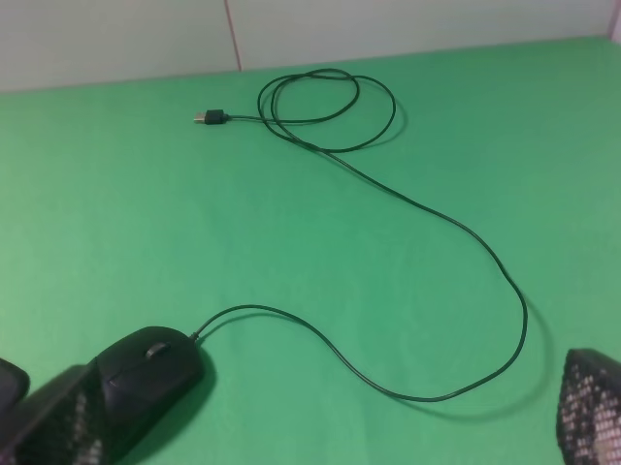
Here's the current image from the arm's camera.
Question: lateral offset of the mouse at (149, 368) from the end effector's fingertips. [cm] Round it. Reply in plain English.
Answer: The horizontal offset in the image from the tool tip to the mouse at (149, 368) is 11 cm to the left.

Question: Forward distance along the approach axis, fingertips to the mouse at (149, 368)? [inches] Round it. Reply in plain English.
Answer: Measured along the approach axis, the fingertips are short of the mouse at (149, 368) by 9 in.

